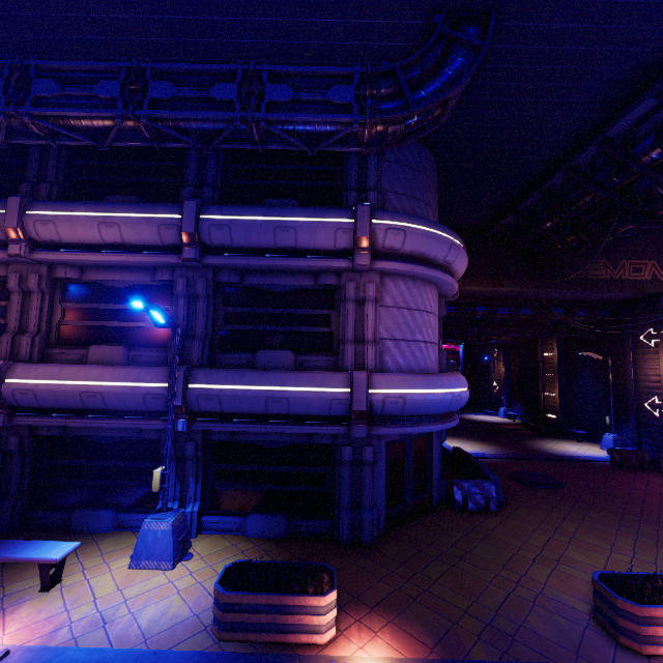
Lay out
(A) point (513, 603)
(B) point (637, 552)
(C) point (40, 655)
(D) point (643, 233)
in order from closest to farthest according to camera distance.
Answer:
(C) point (40, 655) < (A) point (513, 603) < (B) point (637, 552) < (D) point (643, 233)

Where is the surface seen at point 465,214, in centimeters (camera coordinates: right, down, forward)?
(685, -595, 1694)

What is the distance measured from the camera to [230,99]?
707cm

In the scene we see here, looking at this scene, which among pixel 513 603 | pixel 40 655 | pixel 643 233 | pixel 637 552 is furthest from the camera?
pixel 643 233

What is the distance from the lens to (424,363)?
10555mm

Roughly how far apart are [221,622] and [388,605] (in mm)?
3318

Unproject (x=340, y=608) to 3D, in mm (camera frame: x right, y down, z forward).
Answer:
(178, 5590, 6688)

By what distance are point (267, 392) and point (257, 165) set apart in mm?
7279

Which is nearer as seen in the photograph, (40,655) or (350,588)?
(40,655)

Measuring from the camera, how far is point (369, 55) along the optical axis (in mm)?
8375

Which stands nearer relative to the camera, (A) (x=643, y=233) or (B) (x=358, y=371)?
(B) (x=358, y=371)

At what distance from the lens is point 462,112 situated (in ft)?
33.3

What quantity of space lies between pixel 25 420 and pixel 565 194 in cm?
2071

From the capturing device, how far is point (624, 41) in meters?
7.86

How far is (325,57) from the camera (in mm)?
8469

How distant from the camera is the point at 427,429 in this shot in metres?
9.54

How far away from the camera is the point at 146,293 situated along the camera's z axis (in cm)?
1038

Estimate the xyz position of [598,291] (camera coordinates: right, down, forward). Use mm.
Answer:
(14547, -2175, 18078)

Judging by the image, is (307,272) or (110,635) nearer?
(110,635)

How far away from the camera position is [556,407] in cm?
2648

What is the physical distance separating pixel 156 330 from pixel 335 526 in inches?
308

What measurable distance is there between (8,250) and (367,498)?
1223cm

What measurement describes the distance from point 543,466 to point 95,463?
63.7 ft
